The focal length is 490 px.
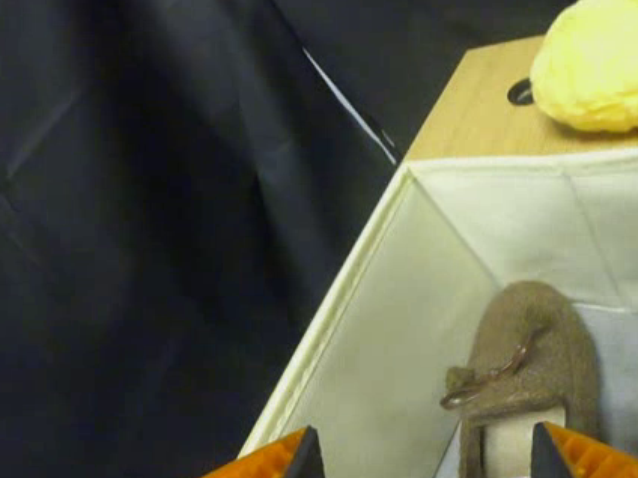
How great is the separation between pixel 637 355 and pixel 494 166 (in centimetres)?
17.4

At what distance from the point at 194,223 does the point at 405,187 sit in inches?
22.37

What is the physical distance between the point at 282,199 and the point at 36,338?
47.5cm

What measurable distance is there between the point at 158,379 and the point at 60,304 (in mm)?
195

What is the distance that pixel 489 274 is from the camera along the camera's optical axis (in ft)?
0.949

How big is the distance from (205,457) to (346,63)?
2.796 feet

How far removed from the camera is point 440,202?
0.251 m

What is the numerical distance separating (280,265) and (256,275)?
0.200ft

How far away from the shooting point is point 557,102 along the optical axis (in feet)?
1.203

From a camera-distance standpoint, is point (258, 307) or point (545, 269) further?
point (258, 307)

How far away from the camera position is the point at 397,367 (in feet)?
0.775

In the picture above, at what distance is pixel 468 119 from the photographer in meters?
0.568

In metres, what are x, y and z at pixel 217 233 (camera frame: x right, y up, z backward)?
(-0.164, 0.009, -0.779)

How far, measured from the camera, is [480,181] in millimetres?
219

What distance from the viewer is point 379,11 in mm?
768

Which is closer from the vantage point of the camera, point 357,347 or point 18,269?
point 357,347

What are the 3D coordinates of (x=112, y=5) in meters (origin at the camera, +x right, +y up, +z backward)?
(-0.353, 0.415, -0.659)

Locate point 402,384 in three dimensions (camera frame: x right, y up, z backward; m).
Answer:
(0.040, -0.085, -0.239)

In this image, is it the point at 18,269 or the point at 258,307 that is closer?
the point at 18,269

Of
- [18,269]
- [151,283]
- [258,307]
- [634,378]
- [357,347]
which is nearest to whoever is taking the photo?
[357,347]

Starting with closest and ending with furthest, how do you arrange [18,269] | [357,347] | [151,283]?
[357,347]
[18,269]
[151,283]

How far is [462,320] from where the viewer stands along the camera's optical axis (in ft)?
0.891

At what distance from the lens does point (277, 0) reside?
79.6 cm
